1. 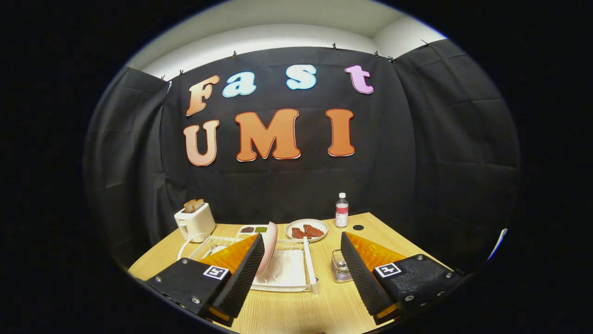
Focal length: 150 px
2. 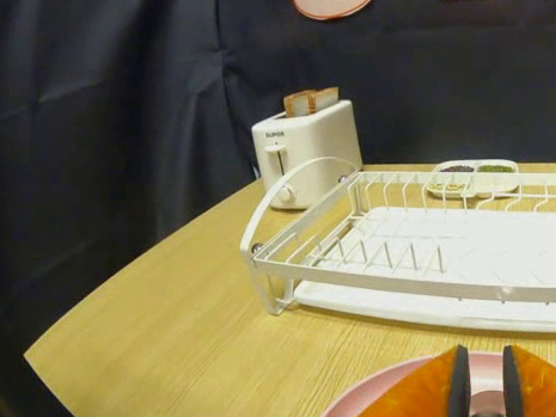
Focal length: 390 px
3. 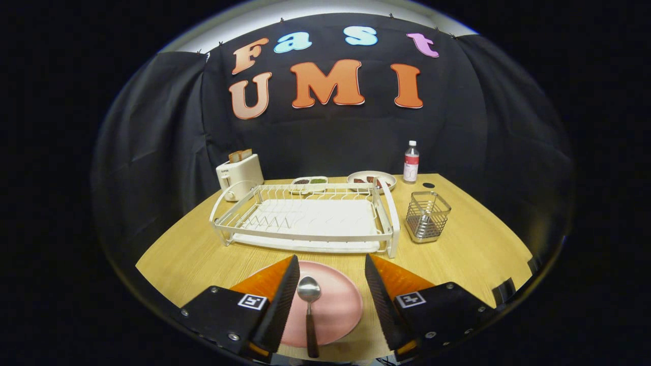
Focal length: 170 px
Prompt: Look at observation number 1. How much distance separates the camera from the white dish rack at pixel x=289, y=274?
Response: Looks like 35.8cm.

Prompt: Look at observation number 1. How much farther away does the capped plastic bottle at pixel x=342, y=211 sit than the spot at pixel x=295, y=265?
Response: The capped plastic bottle at pixel x=342, y=211 is farther by 23.3cm.

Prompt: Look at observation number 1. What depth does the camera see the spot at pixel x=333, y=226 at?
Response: Looks like 69.5cm.

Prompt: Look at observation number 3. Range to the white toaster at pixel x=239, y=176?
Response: I'd say 53.8cm.

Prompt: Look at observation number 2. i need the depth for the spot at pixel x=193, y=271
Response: Roughly 55.4cm from the viewpoint.

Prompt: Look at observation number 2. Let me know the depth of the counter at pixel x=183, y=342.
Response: 40.0cm or so.

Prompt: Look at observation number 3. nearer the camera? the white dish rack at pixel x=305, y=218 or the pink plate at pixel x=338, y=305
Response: The pink plate is nearer.

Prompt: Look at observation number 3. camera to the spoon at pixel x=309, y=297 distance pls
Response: Roughly 19.0cm from the viewpoint.

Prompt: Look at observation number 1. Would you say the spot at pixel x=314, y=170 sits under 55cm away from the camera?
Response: No.

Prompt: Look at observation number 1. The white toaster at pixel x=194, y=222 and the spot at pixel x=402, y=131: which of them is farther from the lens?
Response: That's the spot at pixel x=402, y=131.

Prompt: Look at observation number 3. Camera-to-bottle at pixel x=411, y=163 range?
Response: Around 59.1cm.

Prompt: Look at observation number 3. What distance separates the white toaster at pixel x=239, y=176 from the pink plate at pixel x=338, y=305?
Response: Straight line: 55.2cm.

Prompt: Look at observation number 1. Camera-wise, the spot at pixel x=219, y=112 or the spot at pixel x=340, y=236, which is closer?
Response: The spot at pixel x=340, y=236 is nearer.

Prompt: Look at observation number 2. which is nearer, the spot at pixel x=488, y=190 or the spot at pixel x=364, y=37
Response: The spot at pixel x=488, y=190 is nearer the lens.

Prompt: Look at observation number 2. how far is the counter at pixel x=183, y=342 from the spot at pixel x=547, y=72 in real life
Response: approx 79.2cm

